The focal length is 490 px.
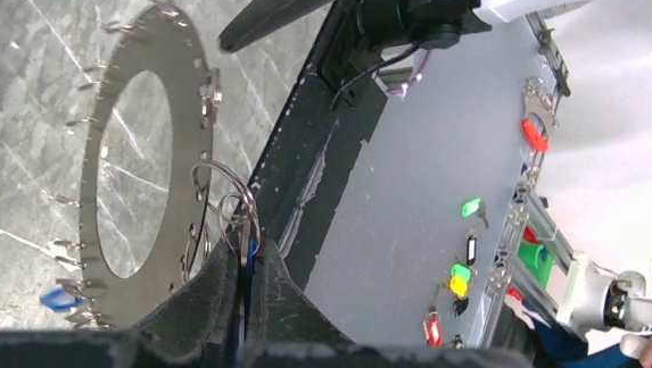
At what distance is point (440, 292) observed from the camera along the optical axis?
725mm

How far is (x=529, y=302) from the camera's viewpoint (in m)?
0.96

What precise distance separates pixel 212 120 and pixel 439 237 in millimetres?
406

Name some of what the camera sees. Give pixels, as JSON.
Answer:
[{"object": "thin grey metal keyring", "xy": [192, 61]}]

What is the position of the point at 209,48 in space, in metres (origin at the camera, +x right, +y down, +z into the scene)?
(-0.103, -0.120, 0.426)

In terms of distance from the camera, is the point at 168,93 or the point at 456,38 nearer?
the point at 168,93

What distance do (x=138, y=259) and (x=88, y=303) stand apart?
5.1 centimetres

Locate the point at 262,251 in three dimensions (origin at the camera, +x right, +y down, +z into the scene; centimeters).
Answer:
(-1.7, 1.7, 12.6)

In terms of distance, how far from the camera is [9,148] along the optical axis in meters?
0.31

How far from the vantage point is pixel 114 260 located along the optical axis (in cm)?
37.3

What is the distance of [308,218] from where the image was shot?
0.52 metres

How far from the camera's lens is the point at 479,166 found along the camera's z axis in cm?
78.7

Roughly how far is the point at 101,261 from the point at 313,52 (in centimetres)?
29.7

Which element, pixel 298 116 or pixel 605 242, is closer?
pixel 298 116

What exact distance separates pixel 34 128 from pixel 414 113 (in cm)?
46.0

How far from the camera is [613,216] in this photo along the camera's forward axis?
1.76m

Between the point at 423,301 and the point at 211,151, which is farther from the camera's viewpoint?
the point at 423,301

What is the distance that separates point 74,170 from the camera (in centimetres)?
34.7
